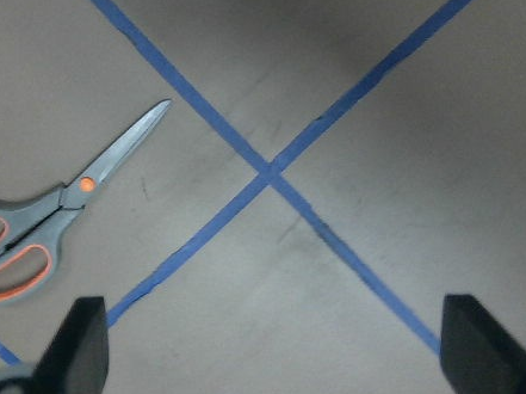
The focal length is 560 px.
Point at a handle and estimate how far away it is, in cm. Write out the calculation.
Location: (42, 240)
Edges: (20, 243), (47, 279)
Span in the image = √((47 - 20)² + (279 - 243)²) = 45 px
Actual span ≈ 3.3 cm
Depth = focal length × actual span / span in the image = 560 × 3.3 / 45 = 41.1 cm
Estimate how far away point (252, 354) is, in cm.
41.9
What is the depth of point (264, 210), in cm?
39.2
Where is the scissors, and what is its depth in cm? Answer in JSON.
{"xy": [18, 234], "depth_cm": 38.7}
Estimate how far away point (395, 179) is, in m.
0.385
